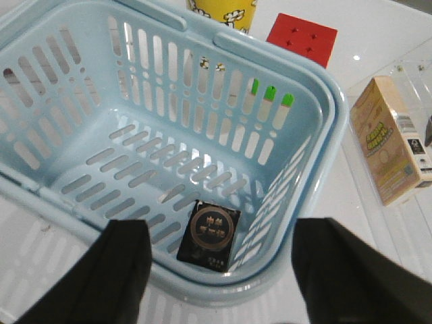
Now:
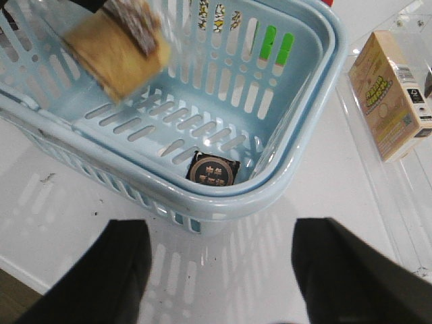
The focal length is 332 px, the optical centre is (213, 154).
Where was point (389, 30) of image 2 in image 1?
[390, 75]
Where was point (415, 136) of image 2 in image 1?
[416, 186]
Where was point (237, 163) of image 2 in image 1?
[238, 212]
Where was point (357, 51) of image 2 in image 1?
[357, 93]
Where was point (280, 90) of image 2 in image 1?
[280, 141]
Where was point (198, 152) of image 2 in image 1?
[199, 202]
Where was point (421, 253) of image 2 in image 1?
hidden
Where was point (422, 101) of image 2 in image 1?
[423, 152]
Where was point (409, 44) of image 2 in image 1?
[409, 89]
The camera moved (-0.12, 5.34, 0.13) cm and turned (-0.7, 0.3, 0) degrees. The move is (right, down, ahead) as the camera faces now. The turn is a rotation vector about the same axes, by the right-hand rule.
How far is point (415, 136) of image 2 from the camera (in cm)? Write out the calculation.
In image 1: (416, 186)
Lens distortion: small
With the camera's turn undone = (416, 186) rotated by (0.7, -0.3, 0) degrees = (413, 182)
Shift in y = 182 - 136 = 46 px
Pixels from centre = 182 - 154 = 28 px
Depth = (focal length * move down - pixels from centre * move ahead) / shift = (332 * 5.34 - 28 * 0.13) / 46 = (1772.88 - 3.64) / 46 = 1769.24 / 46 = 38.5 cm
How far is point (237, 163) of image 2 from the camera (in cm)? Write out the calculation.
In image 1: (238, 212)
Lens distortion: small
With the camera's turn undone = (238, 212) rotated by (0.7, -0.3, 0) degrees = (236, 208)
Shift in y = 208 - 163 = 45 px
Pixels from centre = 208 - 154 = 54 px
Depth = (focal length * move down - pixels from centre * move ahead) / shift = (332 * 5.34 - 54 * 0.13) / 45 = (1772.88 - 7.02) / 45 = 1765.86 / 45 = 39.2 cm
